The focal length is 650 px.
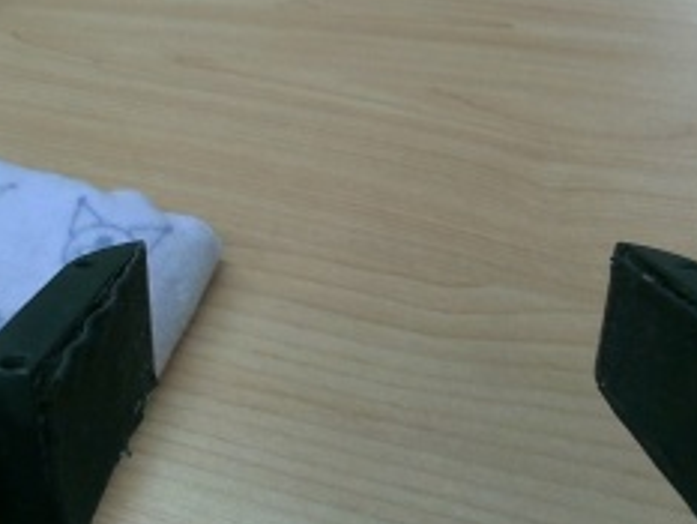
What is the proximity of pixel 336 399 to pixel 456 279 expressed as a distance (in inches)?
2.12

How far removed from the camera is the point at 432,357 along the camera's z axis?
0.18 metres

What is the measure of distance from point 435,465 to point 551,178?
11.4 cm

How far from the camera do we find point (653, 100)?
0.26 m

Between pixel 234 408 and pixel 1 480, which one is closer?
pixel 1 480

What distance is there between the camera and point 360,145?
24.2 centimetres

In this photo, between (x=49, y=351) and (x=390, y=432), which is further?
(x=390, y=432)

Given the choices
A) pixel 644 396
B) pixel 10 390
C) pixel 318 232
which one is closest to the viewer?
pixel 10 390

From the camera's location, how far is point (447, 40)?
28.8cm

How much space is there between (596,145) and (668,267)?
166mm

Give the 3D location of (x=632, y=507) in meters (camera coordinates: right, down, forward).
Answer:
(0.066, 0.057, 0.156)

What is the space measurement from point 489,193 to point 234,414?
0.11 m

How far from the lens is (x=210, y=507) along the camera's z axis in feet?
0.51

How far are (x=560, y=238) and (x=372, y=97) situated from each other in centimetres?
9.8

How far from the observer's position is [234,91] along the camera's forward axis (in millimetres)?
267

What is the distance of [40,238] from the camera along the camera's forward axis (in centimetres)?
17.5

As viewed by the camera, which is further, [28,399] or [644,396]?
[644,396]

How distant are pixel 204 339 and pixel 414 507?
0.243 feet

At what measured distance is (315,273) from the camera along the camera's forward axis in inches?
7.99

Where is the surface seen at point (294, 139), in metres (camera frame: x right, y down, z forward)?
(-0.021, -0.047, 0.246)

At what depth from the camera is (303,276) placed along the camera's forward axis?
7.97 inches

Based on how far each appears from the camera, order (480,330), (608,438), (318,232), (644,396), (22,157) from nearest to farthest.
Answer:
1. (644,396)
2. (608,438)
3. (480,330)
4. (318,232)
5. (22,157)

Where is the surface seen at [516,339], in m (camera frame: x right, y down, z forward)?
(0.047, 0.022, 0.186)
